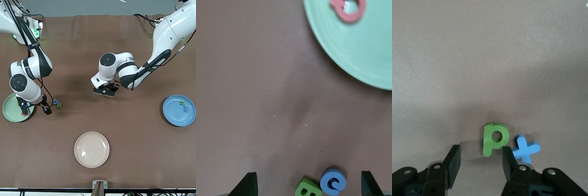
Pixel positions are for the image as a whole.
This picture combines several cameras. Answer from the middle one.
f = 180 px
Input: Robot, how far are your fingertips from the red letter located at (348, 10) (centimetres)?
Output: The fingertips are 17.4 cm from the red letter located at (348, 10).
